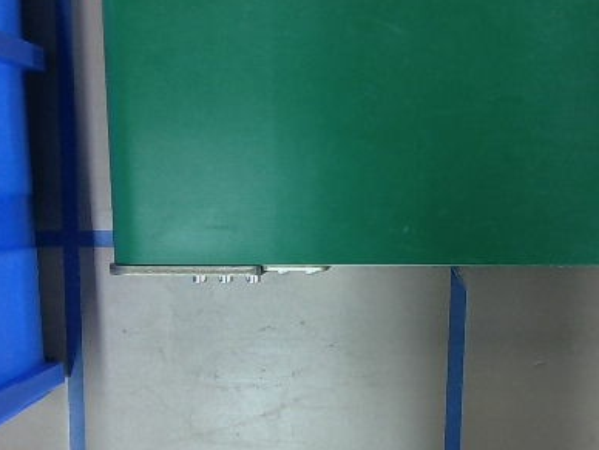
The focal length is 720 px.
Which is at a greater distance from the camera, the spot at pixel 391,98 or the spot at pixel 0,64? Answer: the spot at pixel 0,64
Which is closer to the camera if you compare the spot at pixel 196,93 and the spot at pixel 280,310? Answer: the spot at pixel 196,93
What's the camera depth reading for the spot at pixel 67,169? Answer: approx. 18.1 in
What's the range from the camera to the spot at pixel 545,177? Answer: approx. 14.0 in
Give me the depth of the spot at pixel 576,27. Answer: approx. 13.8 in
